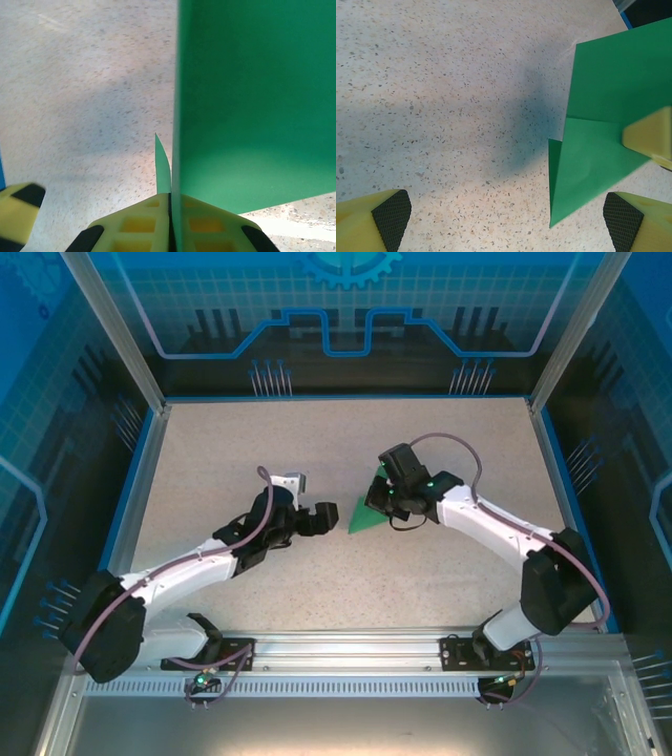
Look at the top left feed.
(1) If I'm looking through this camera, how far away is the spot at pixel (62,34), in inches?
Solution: Roughly 13.1 inches from the viewpoint.
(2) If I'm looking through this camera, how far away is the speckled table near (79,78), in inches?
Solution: Roughly 12.7 inches from the viewpoint.
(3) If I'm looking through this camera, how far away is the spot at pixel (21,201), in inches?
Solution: Roughly 7.4 inches from the viewpoint.
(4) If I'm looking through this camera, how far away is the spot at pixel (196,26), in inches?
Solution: Roughly 7.8 inches from the viewpoint.
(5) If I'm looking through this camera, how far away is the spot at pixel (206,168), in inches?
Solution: Roughly 8.0 inches from the viewpoint.
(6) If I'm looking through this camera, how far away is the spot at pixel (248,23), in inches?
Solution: Roughly 7.1 inches from the viewpoint.
